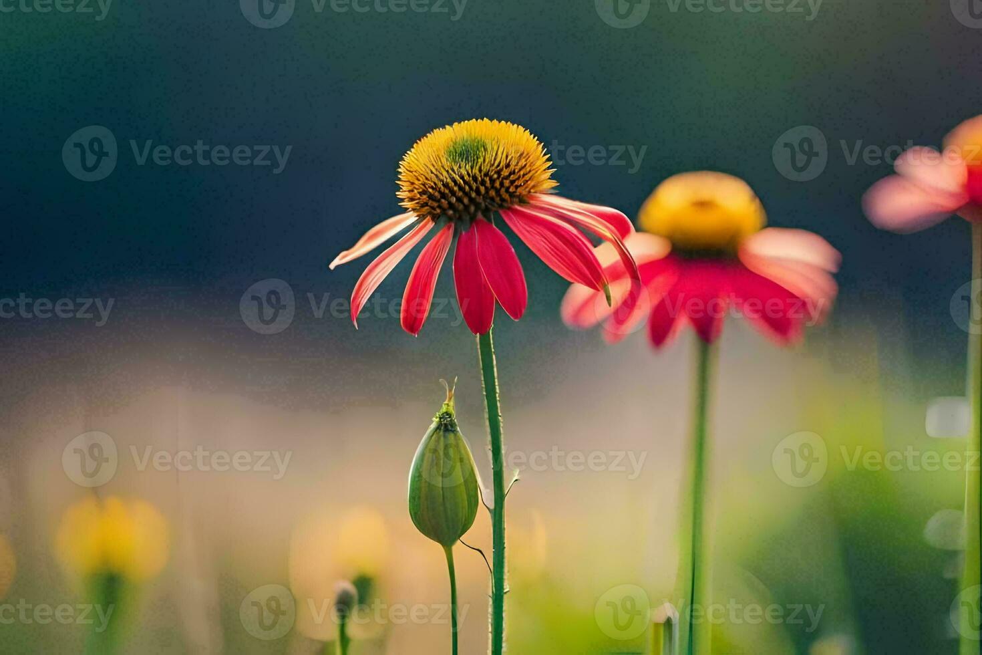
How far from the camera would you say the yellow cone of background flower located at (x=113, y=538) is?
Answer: ~0.391 m
